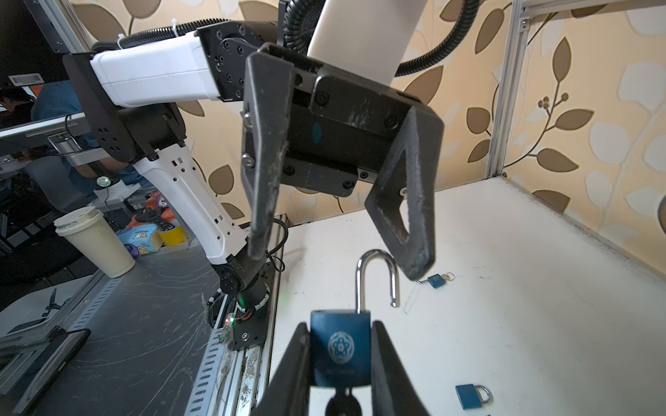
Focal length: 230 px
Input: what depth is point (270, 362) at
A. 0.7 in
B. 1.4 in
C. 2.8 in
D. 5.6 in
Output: C.
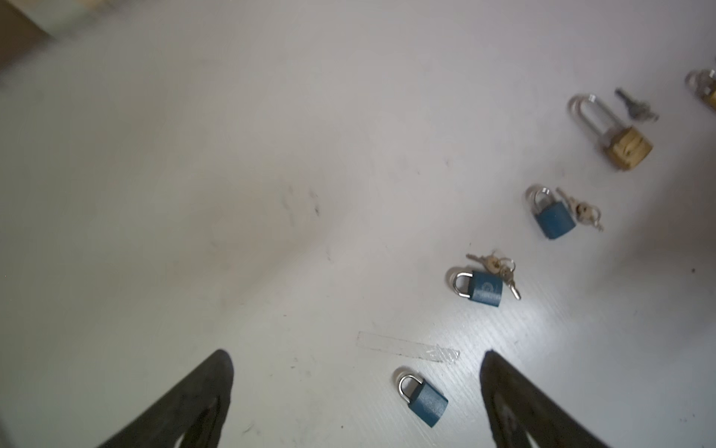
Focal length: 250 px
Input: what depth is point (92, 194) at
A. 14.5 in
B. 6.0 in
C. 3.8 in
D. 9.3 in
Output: D.
